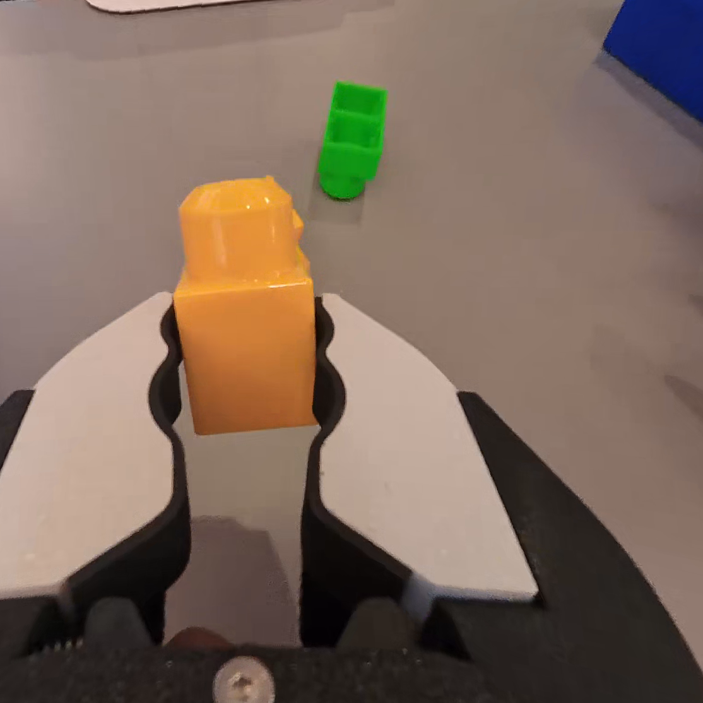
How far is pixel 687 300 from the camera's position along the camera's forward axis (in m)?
0.319

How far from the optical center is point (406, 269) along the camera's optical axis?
0.286 meters

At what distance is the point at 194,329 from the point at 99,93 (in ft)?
0.987

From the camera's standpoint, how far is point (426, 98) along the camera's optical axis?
38.5cm

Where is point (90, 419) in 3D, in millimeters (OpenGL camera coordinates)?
(-45, -11, -79)

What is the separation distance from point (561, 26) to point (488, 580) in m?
0.553

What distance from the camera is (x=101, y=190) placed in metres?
0.266

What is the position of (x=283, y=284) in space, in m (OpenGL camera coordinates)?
(-0.017, 0.015, -0.110)

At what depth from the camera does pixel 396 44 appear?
1.385 ft

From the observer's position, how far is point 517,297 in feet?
0.958

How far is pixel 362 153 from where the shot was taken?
271mm

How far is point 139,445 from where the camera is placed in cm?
7.7

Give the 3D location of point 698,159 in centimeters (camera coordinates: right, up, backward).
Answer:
(22.9, 13.5, -40.4)

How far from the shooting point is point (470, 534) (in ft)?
0.240
